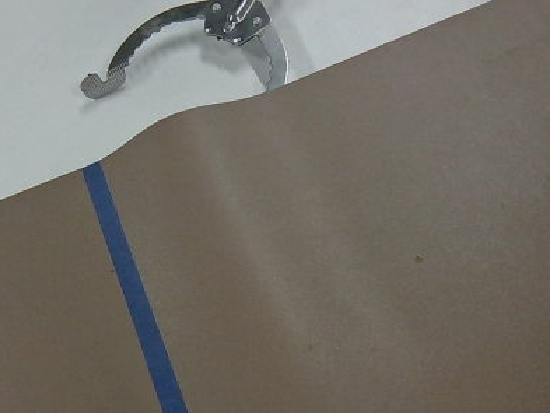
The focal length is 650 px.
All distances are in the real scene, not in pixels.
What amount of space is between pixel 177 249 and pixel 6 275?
0.275 ft

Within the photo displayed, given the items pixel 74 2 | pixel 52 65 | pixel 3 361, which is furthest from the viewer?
pixel 74 2

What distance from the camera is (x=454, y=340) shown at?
0.884ft

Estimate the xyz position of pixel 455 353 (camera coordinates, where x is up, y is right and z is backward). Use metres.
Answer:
(-0.059, 0.072, -0.267)

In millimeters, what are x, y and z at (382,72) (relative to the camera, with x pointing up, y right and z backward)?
(68, 54, -341)

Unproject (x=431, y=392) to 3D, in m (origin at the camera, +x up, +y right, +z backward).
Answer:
(-0.073, 0.061, -0.259)

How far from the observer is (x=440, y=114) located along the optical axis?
0.33 m

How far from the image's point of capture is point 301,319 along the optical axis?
27.8cm

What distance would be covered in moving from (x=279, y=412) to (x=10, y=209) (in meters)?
0.17

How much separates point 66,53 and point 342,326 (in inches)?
13.84

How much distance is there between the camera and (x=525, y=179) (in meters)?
0.30

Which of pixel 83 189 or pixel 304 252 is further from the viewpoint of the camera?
pixel 83 189

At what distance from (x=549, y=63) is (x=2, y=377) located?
29.8 cm

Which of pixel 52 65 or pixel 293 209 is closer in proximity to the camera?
pixel 293 209

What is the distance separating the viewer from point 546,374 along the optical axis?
0.854 ft

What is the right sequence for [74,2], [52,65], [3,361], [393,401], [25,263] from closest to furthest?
[393,401] → [3,361] → [25,263] → [52,65] → [74,2]

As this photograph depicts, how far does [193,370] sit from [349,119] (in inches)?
5.69

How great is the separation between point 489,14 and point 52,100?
1.023ft

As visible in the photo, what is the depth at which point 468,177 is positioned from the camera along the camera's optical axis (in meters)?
0.31

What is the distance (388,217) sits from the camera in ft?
0.98

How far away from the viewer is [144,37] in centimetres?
49.1

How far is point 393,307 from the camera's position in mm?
278
